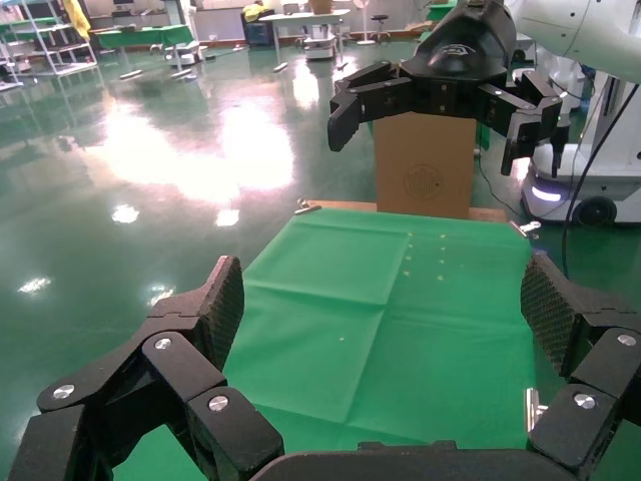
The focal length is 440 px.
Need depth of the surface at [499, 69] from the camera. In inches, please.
12.2 inches

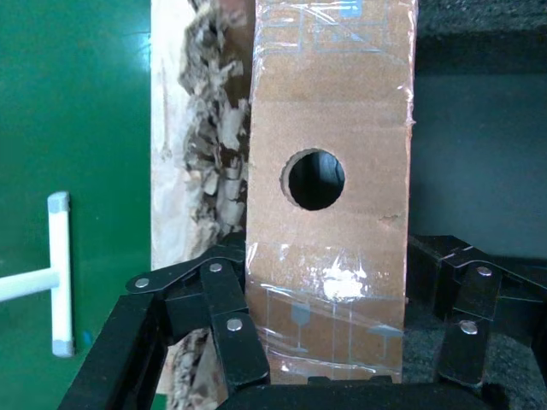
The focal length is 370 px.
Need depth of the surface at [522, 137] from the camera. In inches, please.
11.2 inches

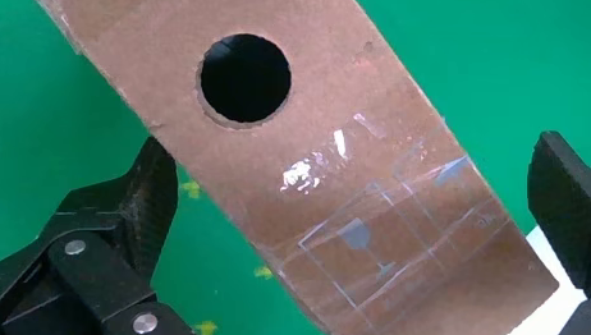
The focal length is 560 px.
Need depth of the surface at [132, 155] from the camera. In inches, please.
13.7 inches

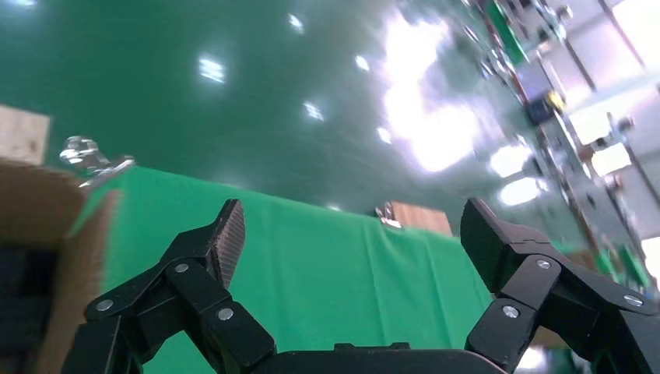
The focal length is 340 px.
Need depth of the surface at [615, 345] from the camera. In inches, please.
3.4 inches

